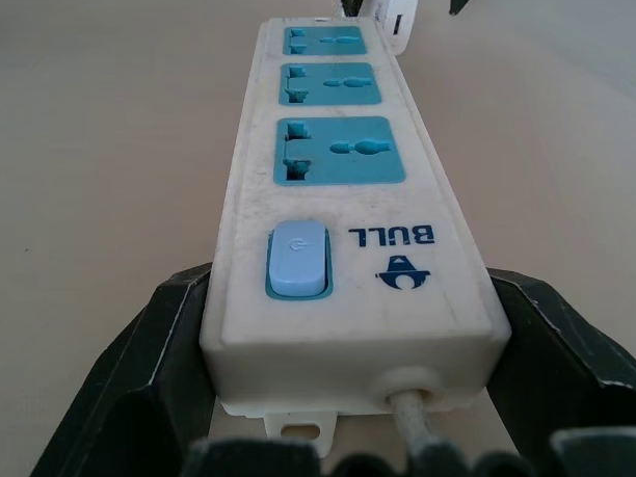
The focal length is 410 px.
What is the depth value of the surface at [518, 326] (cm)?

About 7.1 centimeters.

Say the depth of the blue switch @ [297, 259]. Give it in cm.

The blue switch @ [297, 259] sits about 7.5 centimeters away.

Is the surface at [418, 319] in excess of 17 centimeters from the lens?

Nope

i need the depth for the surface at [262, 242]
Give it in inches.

Approximately 3.2 inches.

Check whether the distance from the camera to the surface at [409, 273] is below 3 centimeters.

Nope

